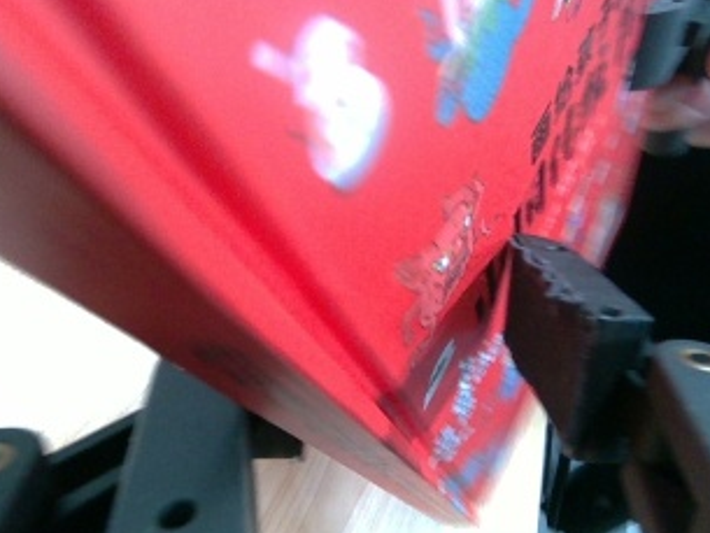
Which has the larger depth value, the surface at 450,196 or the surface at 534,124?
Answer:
surface at 534,124
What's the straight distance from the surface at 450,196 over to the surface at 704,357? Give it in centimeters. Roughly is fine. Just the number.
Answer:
4
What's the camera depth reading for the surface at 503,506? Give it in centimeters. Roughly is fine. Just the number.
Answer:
31
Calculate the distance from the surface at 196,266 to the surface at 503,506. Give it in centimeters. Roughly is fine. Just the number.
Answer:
32
